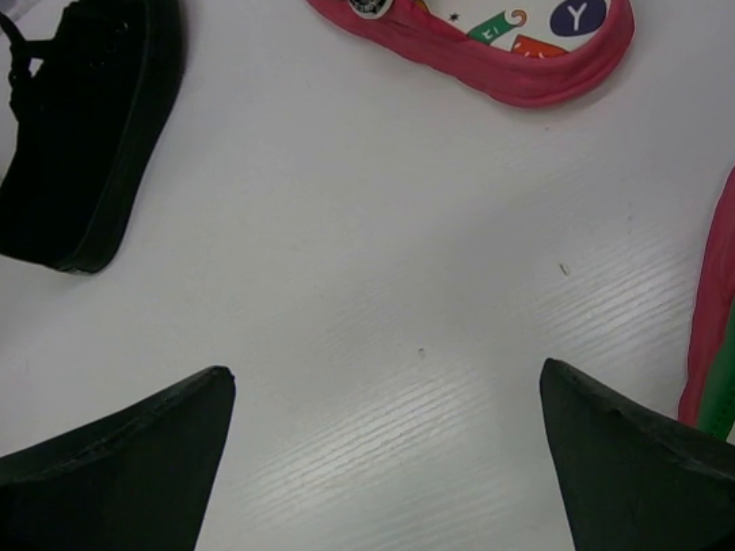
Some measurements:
**Question:** If you want to line up with the black shoe seen at 92,109, is it a left or a right move?
**Answer:** Left

**Question:** Along the gripper's pointing direction, how far is the fingertip plane from the black shoe seen at 92,109? In centimetres, please.
**Answer:** Approx. 26.1 centimetres

